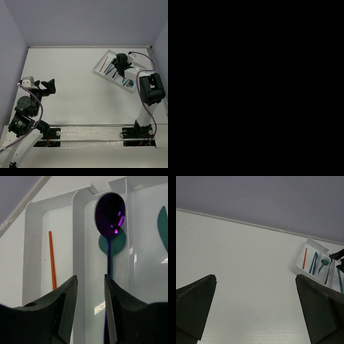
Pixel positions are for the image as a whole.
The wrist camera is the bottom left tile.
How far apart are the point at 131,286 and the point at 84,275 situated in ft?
0.256

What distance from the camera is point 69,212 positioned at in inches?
10.10

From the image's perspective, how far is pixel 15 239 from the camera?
13.35 inches

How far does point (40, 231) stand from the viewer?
0.284m

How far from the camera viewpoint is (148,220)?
18.5cm

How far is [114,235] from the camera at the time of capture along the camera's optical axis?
19.6 cm

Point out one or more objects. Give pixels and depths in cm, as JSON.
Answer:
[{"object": "orange stick", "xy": [52, 264], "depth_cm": 26.6}, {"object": "teal spoon", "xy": [119, 244], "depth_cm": 19.7}, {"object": "purple spoon", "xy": [109, 212], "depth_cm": 18.8}]

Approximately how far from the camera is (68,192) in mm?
221

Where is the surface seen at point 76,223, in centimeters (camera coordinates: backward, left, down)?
(-21.6, 1.1, -5.6)

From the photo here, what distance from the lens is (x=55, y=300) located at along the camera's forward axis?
84 mm

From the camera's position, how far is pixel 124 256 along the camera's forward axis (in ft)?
0.648

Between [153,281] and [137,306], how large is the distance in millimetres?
126

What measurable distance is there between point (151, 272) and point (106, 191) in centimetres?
14.5

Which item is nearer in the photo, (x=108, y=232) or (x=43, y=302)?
(x=43, y=302)

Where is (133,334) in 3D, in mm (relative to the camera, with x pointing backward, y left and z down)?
(-50, -18, 28)

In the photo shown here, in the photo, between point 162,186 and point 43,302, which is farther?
point 162,186

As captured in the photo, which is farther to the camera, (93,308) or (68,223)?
(68,223)

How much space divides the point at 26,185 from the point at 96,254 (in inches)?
8.96
